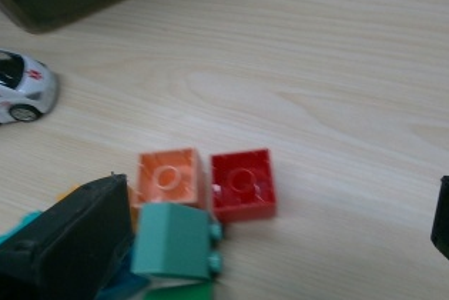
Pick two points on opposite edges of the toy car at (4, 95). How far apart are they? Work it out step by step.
Actual size: about 4.7 cm
Edges: (4, 50), (4, 123)
Apparent size = 123 - 50 = 73 px
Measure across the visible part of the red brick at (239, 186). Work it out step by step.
Actual size: about 3.1 cm
Edges: (211, 190), (273, 182)
Apparent size = sqrt((273 - 211)^2 + (190 - 182)^2) = 63 px
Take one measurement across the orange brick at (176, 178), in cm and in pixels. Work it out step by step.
Actual size: about 3.3 cm
Edges: (138, 178), (201, 178)
Apparent size = 201 - 138 = 63 px
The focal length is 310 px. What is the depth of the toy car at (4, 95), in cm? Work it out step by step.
Distance = focal length * actual size / apparent size = 310 * 4.7 / 73 = 20.0 cm
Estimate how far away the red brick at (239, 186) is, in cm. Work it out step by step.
Distance = focal length * actual size / apparent size = 310 * 3.1 / 63 = 15.3 cm
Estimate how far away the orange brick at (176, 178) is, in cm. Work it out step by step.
Distance = focal length * actual size / apparent size = 310 * 3.3 / 63 = 16.2 cm
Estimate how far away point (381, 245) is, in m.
0.159
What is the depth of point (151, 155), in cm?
16.5
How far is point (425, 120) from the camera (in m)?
0.193
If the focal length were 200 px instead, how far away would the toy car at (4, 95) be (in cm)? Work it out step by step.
Distance = focal length * actual size / apparent size = 200 * 4.7 / 73 = 12.9 cm
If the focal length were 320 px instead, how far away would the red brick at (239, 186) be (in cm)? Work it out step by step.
Distance = focal length * actual size / apparent size = 320 * 3.1 / 63 = 15.7 cm
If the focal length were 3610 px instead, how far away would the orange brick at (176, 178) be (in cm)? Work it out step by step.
Distance = focal length * actual size / apparent size = 3610 * 3.3 / 63 = 189.1 cm
